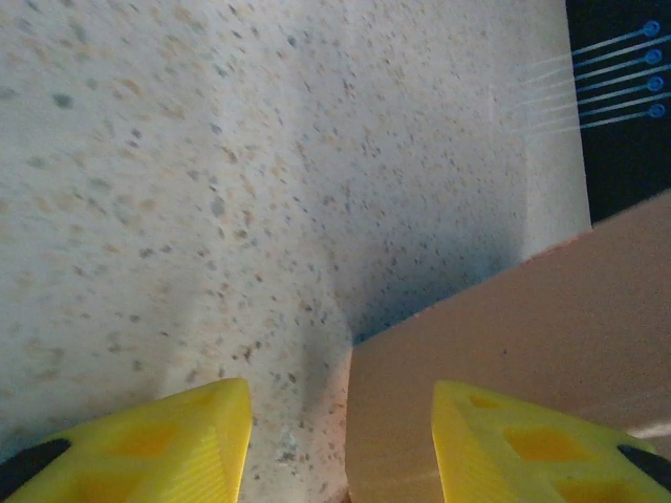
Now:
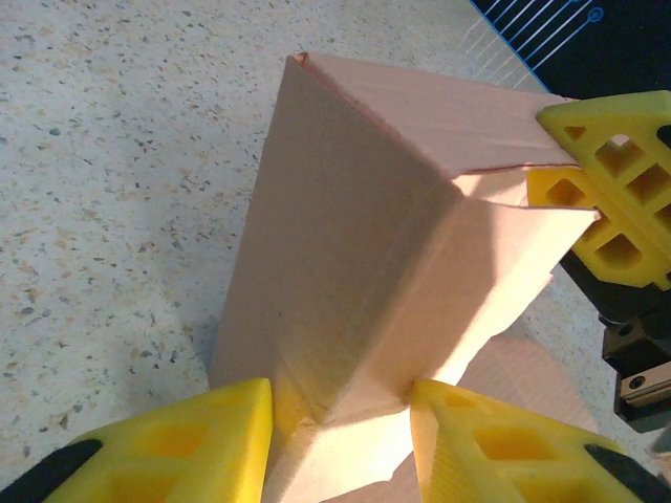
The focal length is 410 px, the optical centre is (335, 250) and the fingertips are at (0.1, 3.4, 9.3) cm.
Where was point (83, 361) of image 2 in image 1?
[269, 300]
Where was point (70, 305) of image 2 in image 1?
[271, 240]
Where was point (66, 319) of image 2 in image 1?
[266, 253]
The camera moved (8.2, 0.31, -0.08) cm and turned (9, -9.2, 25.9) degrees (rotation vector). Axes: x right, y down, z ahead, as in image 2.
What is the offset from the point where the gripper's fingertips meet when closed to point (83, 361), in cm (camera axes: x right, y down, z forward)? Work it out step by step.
In image 1: (269, 300)
Lens distortion: small
Corrected for the turn = (269, 300) rotated by (-9, 9.2, -25.9) degrees = (376, 374)
Shift in x = 376 - 83 = 293 px
Pixels from centre = 376 - 335 = 41 px
Depth = (focal length * move right - pixels from centre * move ahead) / shift = (410 * 8.2 - 41 * (-0.08)) / 293 = (3362 - (-3.28)) / 293 = 3365.28 / 293 = 11.5 cm
Right of the camera = (x - centre x) * depth / focal length = (83 - 335) * 11.5 / 410 = -7.1 cm
Down from the camera = (y - centre y) * depth / focal length = (361 - 250) * 11.5 / 410 = 3.1 cm
From the fingertips = (right, down, depth) - fingertips = (-7.1, 3.1, 11.5) - (0.1, 3.4, 9.3) = (-7.2, -0.3, 2.2) cm
Between the fingers? no
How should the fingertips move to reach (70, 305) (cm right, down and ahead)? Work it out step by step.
In image 1: (271, 240)
Lens distortion: small
Corrected for the turn = (271, 240) rotated by (-9, 9.2, -25.9) degrees = (351, 317)
Shift in x = 351 - 70 = 281 px
Pixels from centre = 351 - 335 = 16 px
Depth = (focal length * move right - pixels from centre * move ahead) / shift = (410 * 8.2 - 16 * (-0.08)) / 281 = (3362 - (-1.28)) / 281 = 3363.28 / 281 = 12.0 cm
Right of the camera = (x - centre x) * depth / focal length = (70 - 335) * 12.0 / 410 = -7.8 cm
Down from the camera = (y - centre y) * depth / focal length = (305 - 250) * 12.0 / 410 = 1.6 cm
From the fingertips = (right, down, depth) - fingertips = (-7.8, 1.6, 12.0) - (0.1, 3.4, 9.3) = (-7.9, -1.8, 2.7) cm
Between the fingers? no
